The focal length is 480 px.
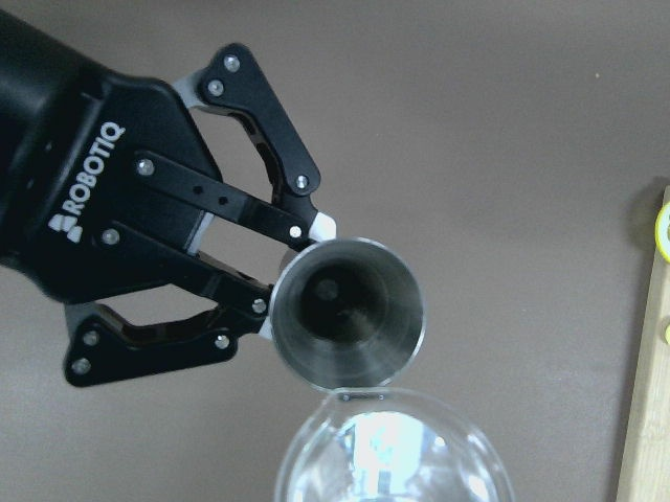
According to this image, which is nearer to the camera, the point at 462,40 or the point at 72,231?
the point at 72,231

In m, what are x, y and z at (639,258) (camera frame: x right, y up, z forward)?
(0.235, -0.007, 0.375)

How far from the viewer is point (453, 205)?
376mm

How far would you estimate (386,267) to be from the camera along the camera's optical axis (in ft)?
0.56

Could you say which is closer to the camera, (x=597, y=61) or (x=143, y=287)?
(x=143, y=287)

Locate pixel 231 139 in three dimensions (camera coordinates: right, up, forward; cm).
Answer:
(-8.1, 8.5, 37.6)

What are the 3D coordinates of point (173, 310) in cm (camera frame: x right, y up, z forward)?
(-12.8, -4.8, 38.1)

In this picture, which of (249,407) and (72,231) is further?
(249,407)

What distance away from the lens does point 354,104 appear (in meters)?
0.37

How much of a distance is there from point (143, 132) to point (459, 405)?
318mm

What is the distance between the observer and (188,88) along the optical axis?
168 mm

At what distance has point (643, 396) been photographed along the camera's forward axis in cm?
36.3

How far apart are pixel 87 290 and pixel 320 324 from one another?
9.0 cm

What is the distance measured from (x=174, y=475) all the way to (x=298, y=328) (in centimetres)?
27.3

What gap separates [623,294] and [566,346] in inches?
2.35

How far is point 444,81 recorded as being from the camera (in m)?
0.37

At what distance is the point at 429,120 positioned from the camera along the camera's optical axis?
374mm

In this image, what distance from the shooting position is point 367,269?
0.613 ft

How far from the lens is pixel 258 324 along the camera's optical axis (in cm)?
18.1

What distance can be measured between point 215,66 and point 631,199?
34.1 cm

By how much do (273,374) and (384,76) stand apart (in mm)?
248
